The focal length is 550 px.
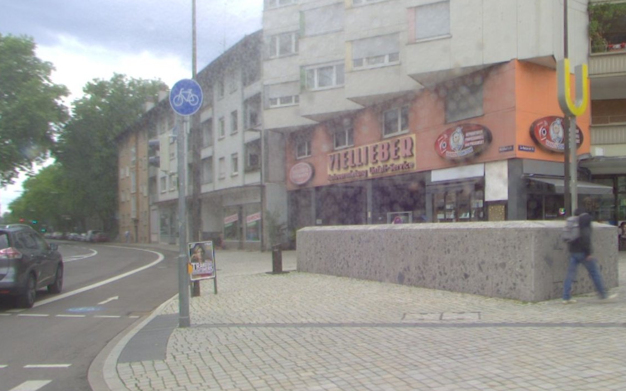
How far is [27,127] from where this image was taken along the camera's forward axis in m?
70.1

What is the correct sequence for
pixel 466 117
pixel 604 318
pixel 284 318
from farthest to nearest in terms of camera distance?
pixel 466 117
pixel 284 318
pixel 604 318

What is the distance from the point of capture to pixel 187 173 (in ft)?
159

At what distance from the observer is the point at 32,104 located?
229 feet

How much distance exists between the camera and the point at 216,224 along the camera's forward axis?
45164 mm

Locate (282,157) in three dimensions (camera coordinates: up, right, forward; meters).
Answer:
(2.29, -1.82, 34.89)

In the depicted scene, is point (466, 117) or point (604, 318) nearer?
point (604, 318)

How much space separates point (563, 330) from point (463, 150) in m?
14.4

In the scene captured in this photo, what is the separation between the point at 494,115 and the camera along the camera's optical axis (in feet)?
64.9

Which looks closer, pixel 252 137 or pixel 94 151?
pixel 252 137

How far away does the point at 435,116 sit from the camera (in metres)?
22.6

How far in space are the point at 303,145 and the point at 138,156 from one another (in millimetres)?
35802

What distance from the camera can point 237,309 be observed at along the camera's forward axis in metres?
10.8

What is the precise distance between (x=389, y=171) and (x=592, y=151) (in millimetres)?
8750

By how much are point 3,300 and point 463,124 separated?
15998mm

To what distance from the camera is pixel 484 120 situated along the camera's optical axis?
20207 mm

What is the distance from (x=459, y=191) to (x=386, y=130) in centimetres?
697

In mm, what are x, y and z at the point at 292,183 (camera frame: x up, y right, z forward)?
(694, -1172, 33913)

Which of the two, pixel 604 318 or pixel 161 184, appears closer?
pixel 604 318

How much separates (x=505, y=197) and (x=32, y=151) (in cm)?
6630

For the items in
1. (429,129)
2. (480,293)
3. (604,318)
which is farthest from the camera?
(429,129)

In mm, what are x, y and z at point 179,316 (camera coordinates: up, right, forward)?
(-2201, -2501, 10520)

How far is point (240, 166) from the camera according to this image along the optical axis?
1490 inches
